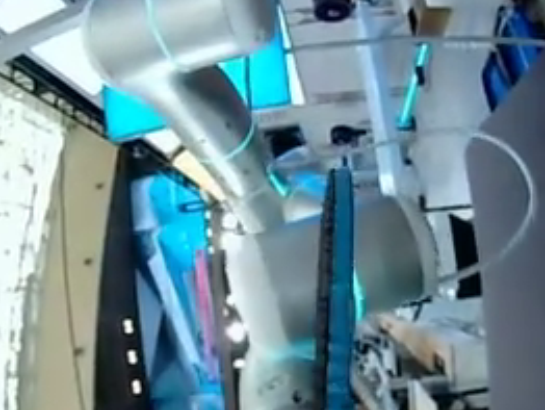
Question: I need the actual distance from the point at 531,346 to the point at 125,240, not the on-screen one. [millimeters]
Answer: 6522mm

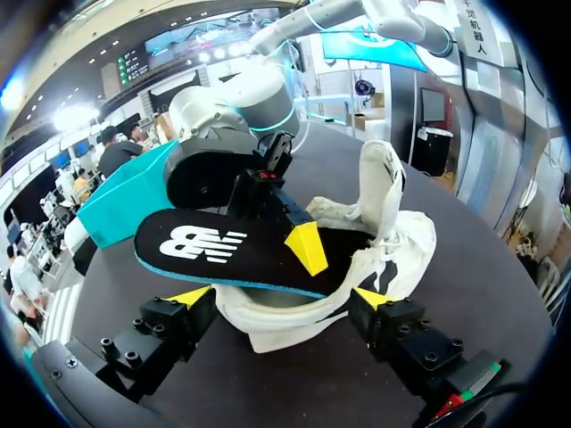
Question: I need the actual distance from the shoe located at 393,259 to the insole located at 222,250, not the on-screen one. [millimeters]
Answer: 155mm

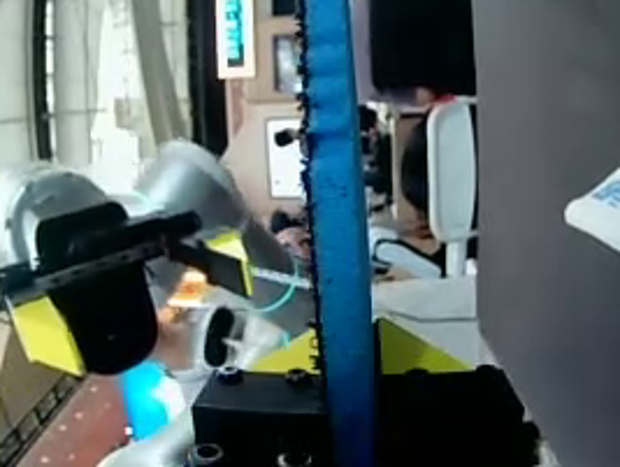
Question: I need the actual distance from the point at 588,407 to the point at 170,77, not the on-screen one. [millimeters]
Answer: 6802mm

